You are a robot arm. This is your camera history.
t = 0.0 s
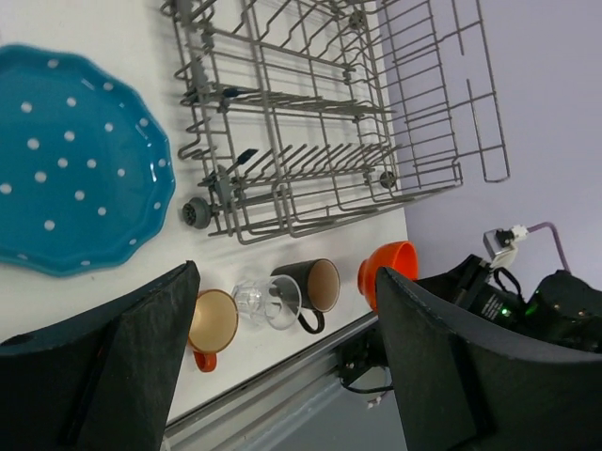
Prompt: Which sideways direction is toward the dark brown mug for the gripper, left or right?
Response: Right

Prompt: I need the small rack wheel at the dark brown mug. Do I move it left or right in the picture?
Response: Right

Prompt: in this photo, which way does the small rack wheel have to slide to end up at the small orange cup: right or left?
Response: Right

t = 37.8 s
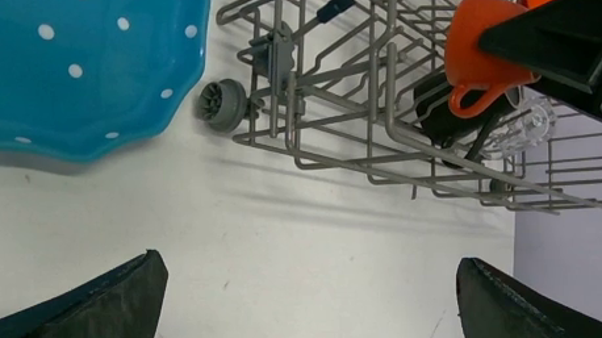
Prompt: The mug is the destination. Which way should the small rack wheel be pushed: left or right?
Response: Right

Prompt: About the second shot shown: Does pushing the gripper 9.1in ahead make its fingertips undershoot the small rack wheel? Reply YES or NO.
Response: NO

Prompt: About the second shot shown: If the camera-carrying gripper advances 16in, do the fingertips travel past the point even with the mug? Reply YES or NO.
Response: YES

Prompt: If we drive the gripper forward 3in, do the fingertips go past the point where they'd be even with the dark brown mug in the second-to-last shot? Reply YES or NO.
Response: NO

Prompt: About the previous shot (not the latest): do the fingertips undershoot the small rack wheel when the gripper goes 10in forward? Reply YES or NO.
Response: NO

